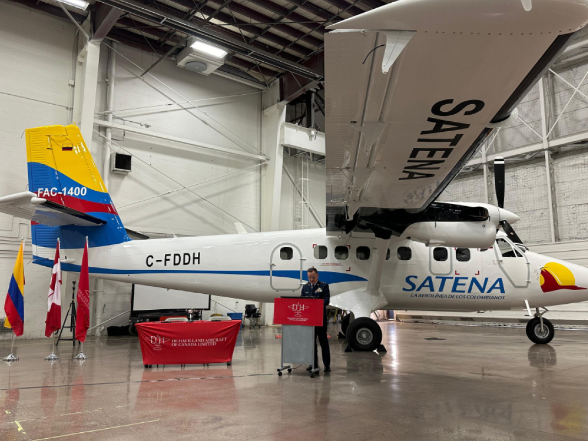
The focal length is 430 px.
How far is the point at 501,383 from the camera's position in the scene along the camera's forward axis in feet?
18.5

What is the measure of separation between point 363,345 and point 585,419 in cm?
551

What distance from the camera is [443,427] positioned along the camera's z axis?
12.0ft

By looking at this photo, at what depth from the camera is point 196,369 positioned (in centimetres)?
730

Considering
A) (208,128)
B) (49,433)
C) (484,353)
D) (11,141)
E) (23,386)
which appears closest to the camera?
(49,433)

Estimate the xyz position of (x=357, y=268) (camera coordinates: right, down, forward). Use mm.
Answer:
(1523, 1144, 10182)

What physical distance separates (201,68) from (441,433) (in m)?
16.1

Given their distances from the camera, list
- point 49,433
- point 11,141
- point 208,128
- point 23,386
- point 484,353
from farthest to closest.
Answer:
point 208,128 → point 11,141 → point 484,353 → point 23,386 → point 49,433

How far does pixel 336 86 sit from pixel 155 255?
7.45 meters

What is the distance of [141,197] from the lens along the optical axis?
55.0ft

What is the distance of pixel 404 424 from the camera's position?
374 centimetres

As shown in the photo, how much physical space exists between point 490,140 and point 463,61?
17641mm

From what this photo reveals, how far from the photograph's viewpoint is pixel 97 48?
1510 centimetres

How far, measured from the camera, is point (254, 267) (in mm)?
10145

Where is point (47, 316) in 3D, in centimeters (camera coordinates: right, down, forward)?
(-496, 193, 886)

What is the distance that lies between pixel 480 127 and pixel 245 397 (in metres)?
4.06

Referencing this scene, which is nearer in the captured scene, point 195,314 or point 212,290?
point 212,290

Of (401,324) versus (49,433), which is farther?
(401,324)

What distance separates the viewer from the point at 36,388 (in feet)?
18.4

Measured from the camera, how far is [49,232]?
10385mm

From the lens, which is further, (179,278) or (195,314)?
(195,314)

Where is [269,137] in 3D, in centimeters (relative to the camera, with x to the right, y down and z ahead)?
(-113, -383, 1997)

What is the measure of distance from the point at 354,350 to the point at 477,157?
13.8 m
